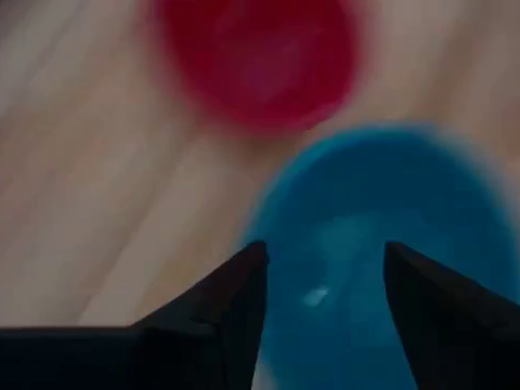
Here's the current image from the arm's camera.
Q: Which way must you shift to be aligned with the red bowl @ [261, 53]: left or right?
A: I'm going with left.
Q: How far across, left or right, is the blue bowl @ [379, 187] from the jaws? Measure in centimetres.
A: For the blue bowl @ [379, 187]: 3.7 cm right.
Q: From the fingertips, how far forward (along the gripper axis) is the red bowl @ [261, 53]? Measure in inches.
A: 6.0 in.
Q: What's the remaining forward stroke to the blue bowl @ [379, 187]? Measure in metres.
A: Approximately 0.108 m.
